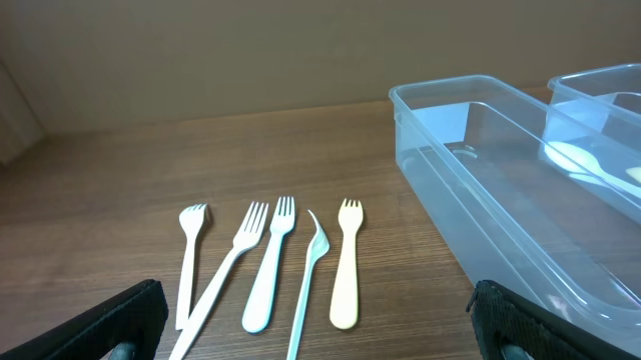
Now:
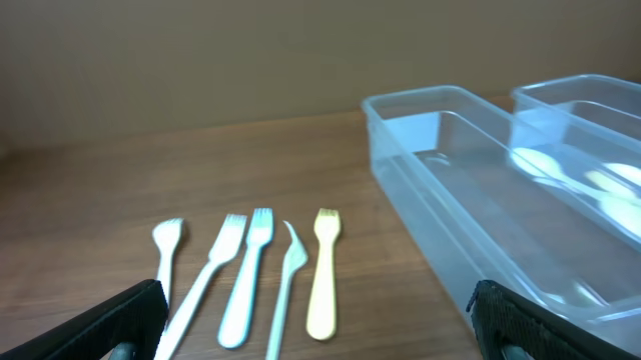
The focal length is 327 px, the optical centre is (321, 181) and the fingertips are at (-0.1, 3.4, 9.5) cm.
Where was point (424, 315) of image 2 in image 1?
[449, 309]
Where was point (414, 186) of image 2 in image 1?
[442, 178]
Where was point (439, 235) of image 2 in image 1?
[468, 228]
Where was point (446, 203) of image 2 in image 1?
[478, 195]
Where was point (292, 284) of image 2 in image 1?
[314, 273]
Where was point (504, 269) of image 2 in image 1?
[541, 265]
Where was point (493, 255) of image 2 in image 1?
[529, 250]
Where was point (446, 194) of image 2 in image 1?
[478, 186]
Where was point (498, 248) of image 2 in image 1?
[535, 243]
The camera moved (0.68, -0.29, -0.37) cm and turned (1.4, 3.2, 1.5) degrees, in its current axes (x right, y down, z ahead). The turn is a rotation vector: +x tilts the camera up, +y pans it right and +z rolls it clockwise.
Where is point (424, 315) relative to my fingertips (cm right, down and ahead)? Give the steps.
In image 1: (449, 309)
Lens distortion: small
Without the rotation = (449, 309) rotated by (-1.4, -3.2, -1.5) degrees = (433, 312)
Parallax in x = 433 - 424 = 9 px, too small to triangulate
Estimated depth ≈ 26.7 cm
Right of the camera ≈ 8.5 cm
Down from the camera ≈ 11.1 cm
Offset = (right, down, depth) - fingertips = (8.5, 11.1, 26.7) - (-0.1, 3.4, 9.5) = (8.6, 7.7, 17.2) cm
Is that point where the fingertips would close? no
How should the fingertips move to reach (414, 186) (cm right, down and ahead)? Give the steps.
In image 1: (442, 178)
Lens distortion: small
Without the rotation = (442, 178) rotated by (-1.4, -3.2, -1.5) degrees = (422, 183)
Parallax in x = 422 - 414 = 8 px, too small to triangulate
Estimated depth ≈ 29.5 cm
Right of the camera = (x - centre x) × depth / focal length = (414 - 321) × 29.5 / 327 = 8.4 cm
Down from the camera = (y - centre y) × depth / focal length = (186 - 181) × 29.5 / 327 = 0.5 cm
Offset = (right, down, depth) - fingertips = (8.4, 0.5, 29.5) - (-0.1, 3.4, 9.5) = (8.5, -2.9, 20.0) cm
Is that point where the fingertips would close? no
